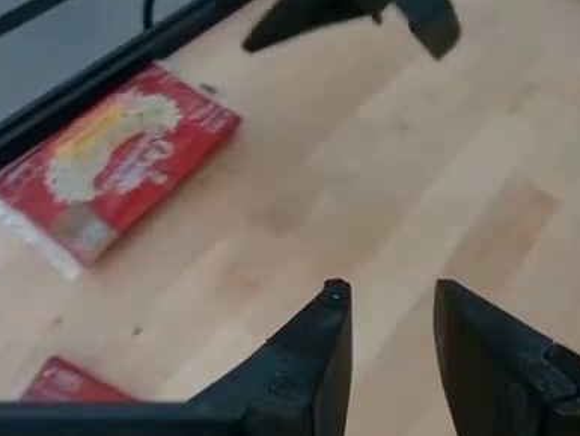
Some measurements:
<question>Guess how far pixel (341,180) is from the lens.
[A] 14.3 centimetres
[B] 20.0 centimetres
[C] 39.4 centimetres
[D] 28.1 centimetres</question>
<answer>[C]</answer>
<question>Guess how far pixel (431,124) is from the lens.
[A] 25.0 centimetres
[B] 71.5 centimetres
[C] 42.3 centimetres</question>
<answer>[C]</answer>
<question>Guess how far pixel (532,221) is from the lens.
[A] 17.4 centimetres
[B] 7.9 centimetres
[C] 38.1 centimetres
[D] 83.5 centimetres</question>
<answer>[C]</answer>
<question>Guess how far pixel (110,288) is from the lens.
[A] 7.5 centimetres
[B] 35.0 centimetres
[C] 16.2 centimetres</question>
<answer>[B]</answer>
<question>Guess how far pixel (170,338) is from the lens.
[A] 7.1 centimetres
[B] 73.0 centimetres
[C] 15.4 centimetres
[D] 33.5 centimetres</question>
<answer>[D]</answer>
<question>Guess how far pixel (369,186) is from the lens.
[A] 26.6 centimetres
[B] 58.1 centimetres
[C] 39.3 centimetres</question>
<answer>[C]</answer>
